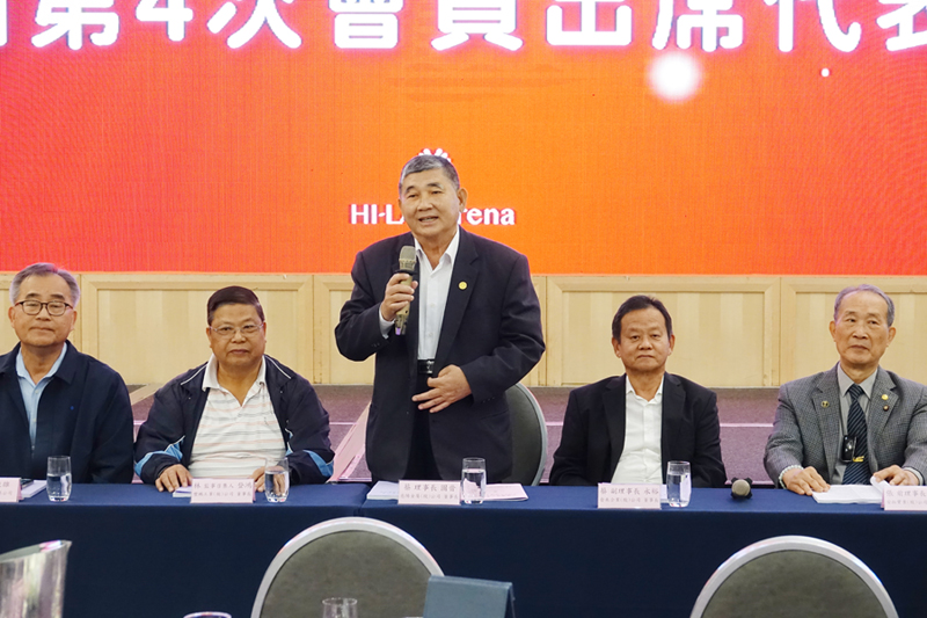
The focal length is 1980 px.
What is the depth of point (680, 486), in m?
5.311
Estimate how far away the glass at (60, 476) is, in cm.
541.2
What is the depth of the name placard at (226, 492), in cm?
538.4
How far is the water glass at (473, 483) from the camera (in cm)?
538.9
